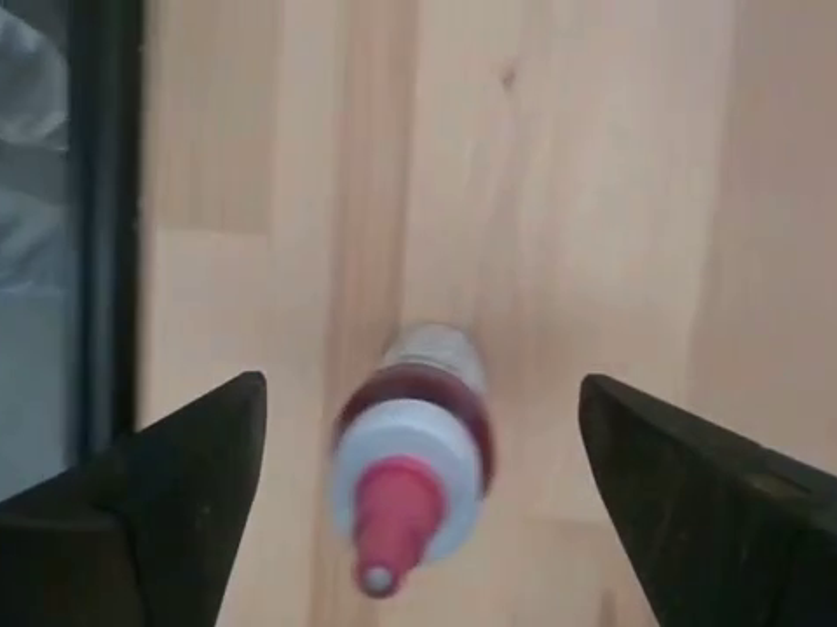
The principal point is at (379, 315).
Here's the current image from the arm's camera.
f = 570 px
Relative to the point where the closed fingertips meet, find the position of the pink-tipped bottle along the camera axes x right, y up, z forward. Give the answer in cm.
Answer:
(-0.4, -0.5, -1.5)
